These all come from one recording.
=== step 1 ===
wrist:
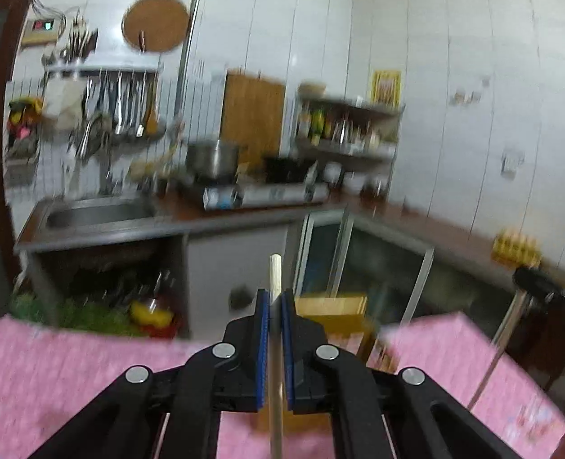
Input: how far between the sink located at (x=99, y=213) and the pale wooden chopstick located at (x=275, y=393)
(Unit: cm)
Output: 109.7 cm
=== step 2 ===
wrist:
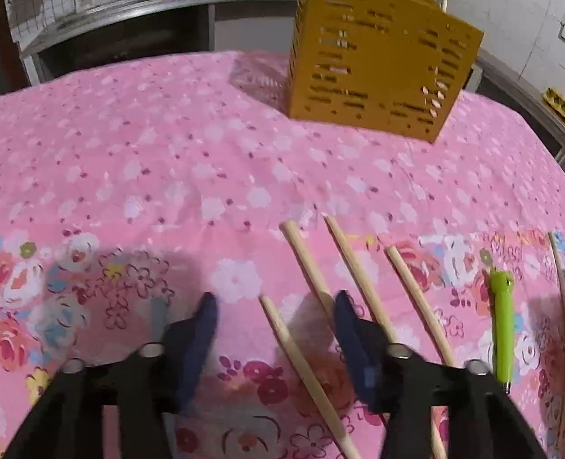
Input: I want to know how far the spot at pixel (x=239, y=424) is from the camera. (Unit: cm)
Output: 9.7 cm
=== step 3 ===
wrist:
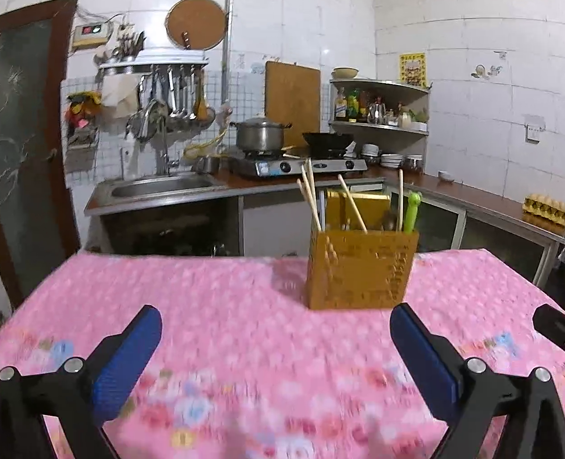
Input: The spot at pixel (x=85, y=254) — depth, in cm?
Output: 50.9 cm
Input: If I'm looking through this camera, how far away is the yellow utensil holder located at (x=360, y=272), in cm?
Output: 38.2 cm
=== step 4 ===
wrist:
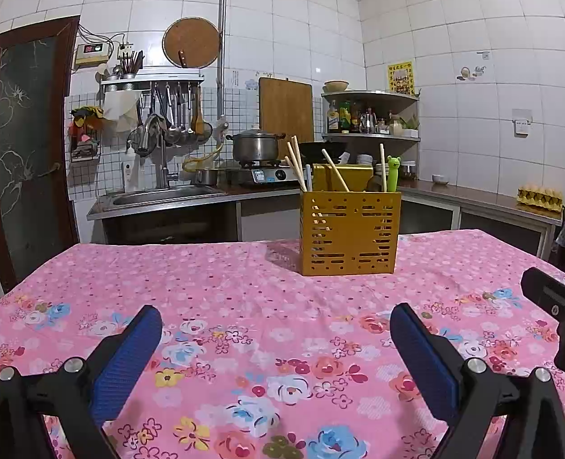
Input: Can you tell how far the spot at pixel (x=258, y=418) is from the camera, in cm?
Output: 17.2 cm
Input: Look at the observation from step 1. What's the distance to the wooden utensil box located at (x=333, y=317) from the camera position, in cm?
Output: 31.0 cm
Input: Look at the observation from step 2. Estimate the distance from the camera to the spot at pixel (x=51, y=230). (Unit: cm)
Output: 13.3 cm
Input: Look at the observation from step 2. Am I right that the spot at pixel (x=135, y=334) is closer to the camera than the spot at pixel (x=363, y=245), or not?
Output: Yes
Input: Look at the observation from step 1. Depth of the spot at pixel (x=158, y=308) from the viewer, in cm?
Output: 111.3 cm
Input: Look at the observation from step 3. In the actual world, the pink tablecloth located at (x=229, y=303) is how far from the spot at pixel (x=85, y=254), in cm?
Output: 38.0 cm
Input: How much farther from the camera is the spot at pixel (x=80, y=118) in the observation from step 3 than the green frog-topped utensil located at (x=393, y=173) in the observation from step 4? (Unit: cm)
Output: 66.2 cm
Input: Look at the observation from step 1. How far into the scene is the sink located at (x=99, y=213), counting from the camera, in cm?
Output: 92.0 cm
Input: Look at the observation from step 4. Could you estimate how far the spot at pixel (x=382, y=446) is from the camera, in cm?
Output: 13.9 cm
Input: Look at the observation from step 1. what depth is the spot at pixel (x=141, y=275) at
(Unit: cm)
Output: 124.0 cm
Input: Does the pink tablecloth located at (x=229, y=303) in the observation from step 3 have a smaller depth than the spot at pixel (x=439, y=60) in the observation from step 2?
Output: No
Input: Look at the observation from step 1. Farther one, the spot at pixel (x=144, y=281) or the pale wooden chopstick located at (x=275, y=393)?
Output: The spot at pixel (x=144, y=281)
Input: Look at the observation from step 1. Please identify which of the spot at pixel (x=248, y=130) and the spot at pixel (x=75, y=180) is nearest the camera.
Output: The spot at pixel (x=75, y=180)
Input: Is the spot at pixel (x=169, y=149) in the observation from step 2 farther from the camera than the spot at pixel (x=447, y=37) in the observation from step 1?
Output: No
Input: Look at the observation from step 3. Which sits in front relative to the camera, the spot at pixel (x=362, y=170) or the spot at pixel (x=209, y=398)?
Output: The spot at pixel (x=209, y=398)
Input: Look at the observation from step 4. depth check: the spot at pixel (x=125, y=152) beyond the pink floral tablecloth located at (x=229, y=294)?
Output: Yes
